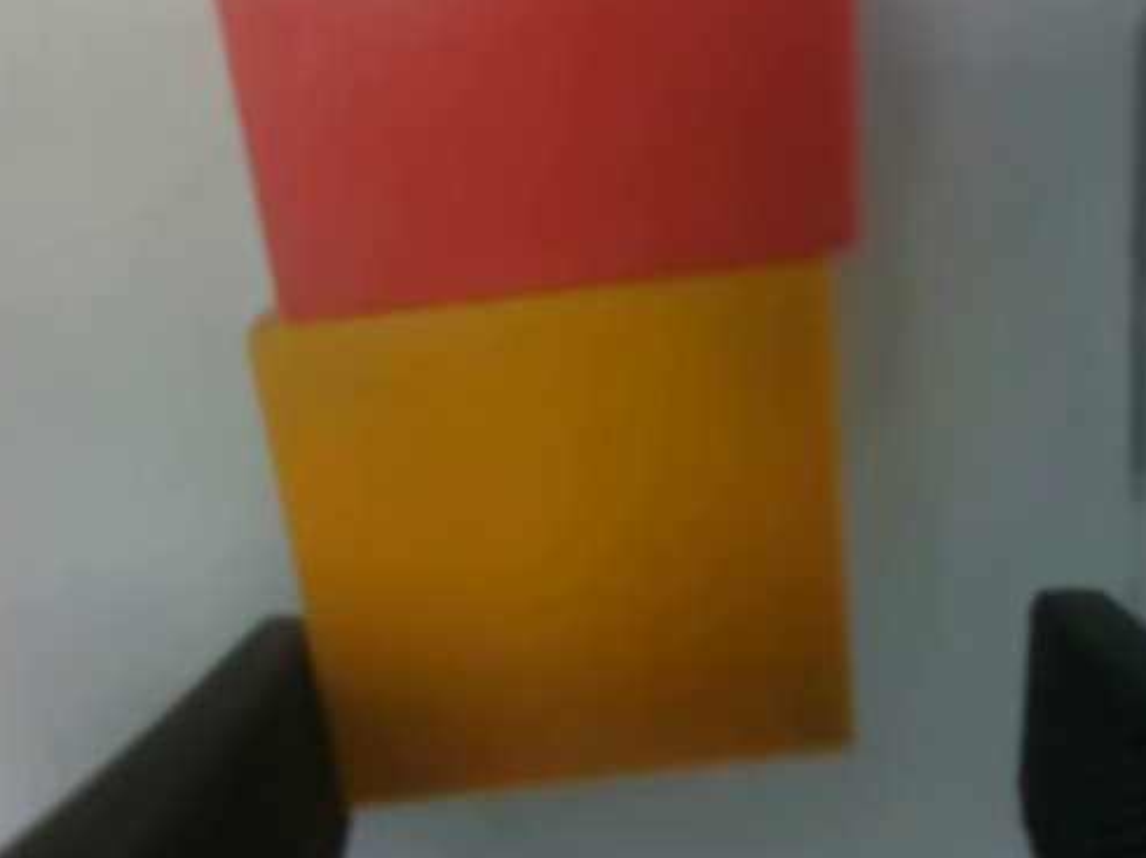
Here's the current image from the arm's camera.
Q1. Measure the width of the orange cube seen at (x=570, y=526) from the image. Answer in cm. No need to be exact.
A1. 4 cm

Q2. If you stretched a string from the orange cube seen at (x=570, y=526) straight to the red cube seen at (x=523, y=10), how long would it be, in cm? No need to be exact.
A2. 3 cm

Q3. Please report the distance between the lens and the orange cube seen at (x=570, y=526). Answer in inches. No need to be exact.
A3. 4 in

